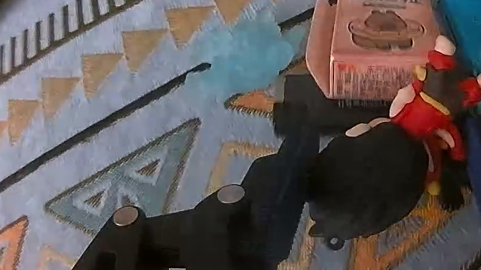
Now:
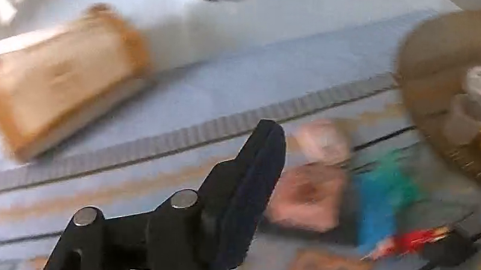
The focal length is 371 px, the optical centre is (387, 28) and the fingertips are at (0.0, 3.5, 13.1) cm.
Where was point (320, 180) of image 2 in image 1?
[388, 6]
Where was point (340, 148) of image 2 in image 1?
out of view
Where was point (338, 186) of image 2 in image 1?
[423, 13]
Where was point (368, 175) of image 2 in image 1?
out of view
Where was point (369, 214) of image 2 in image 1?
[477, 56]
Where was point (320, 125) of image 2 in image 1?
out of view
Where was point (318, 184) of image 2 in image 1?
[387, 15]
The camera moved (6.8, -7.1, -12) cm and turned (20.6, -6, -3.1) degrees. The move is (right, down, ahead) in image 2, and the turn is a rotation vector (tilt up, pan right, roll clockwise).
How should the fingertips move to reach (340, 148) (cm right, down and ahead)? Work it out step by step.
In image 1: out of view, so can't triangulate
Estimated depth: about 31.5 cm
Right of the camera: about -4.2 cm
Down from the camera: about 10.6 cm
From the fingertips = (right, down, depth) - fingertips = (-4.2, 10.6, 31.5) - (0.0, 3.5, 13.1) = (-4.2, 7.1, 18.4) cm
Would the fingertips close on that exact spot? no
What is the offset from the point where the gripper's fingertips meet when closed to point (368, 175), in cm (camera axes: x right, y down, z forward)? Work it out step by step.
In image 1: out of view, so can't triangulate
Estimated depth: about 28.8 cm
Right of the camera: about -1.6 cm
Down from the camera: about 12.0 cm
From the fingertips = (right, down, depth) - fingertips = (-1.6, 12.0, 28.8) - (0.0, 3.5, 13.1) = (-1.6, 8.5, 15.7) cm
Would the fingertips close on that exact spot? no
